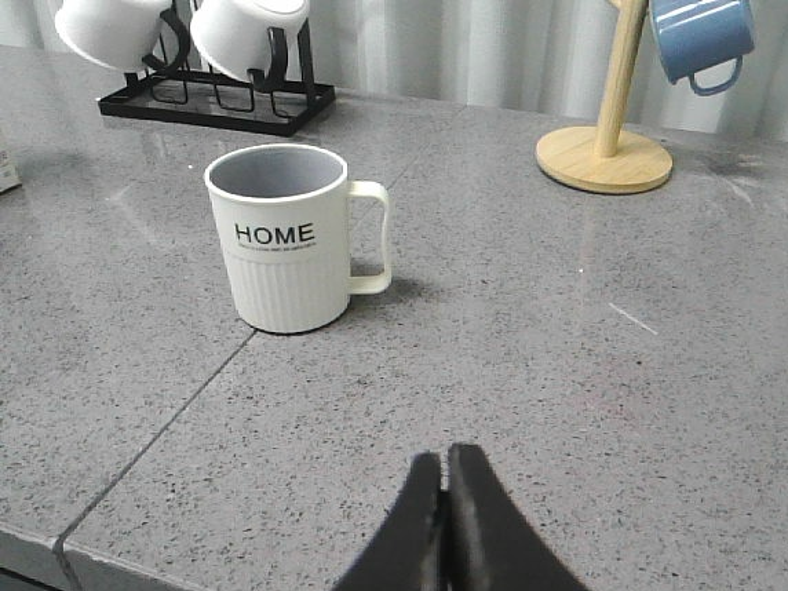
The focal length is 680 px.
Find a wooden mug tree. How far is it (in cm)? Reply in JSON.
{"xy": [598, 159], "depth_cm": 63.1}
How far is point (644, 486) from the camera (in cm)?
33.9
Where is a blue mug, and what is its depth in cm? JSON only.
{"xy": [699, 33], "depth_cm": 53.5}
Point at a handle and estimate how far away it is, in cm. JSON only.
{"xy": [360, 189], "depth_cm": 41.1}
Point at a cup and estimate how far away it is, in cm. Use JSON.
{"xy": [310, 281], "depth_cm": 41.1}
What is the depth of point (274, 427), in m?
0.366
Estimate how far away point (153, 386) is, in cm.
39.1
